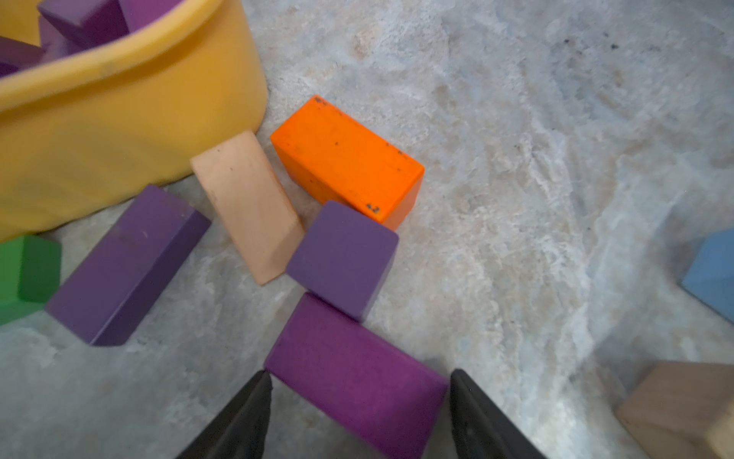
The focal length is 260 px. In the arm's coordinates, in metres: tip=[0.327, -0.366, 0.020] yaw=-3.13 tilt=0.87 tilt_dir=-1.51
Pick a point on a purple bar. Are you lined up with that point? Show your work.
Purple bar: at (354, 393)
Where the gripper would land if lowered straight down: (362, 378)
Offset right in the picture ≈ -0.002 m
Offset up in the picture ≈ -0.004 m
Picture right, in the arm's axes = (cos(yaw), sin(yaw)) = (cos(-3.13), sin(-3.13)) = (-1.000, -0.012)
Picture up, in the arm's axes = (-sin(yaw), cos(yaw)) = (0.012, -1.000)
Move = offset right × picture right + offset up × picture up = -0.002 × (-1.000, -0.012) + (-0.004) × (0.012, -1.000) = (0.002, 0.004) m
Target = tip + move = (0.327, -0.366) + (0.002, 0.004) = (0.329, -0.362) m
Length of the move = √(0.002² + 0.004²) = 0.004 m
Lined up (within 0.02 m)? 0.004 < 0.02, so yes
